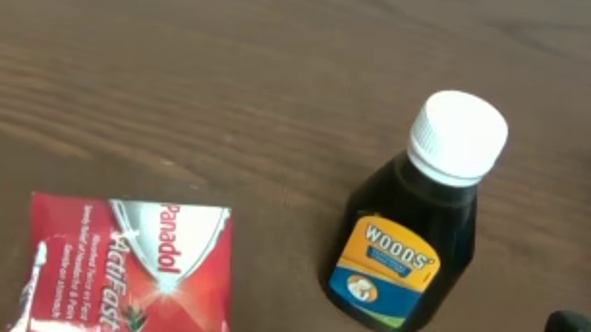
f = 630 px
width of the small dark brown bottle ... 47 mm
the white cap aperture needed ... 30 mm
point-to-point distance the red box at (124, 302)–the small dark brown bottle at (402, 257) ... 109 mm
